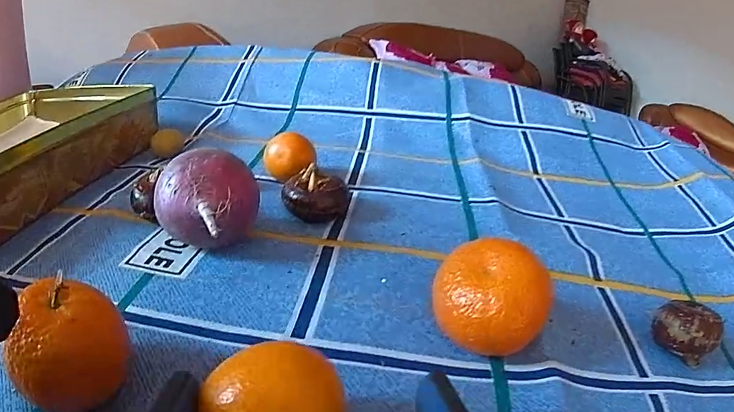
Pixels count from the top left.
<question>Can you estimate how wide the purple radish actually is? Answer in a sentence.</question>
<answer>In reality, the purple radish is 5.2 cm wide.</answer>
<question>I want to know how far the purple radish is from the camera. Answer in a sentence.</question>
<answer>The distance between the lens and the purple radish is 19.0 cm.</answer>
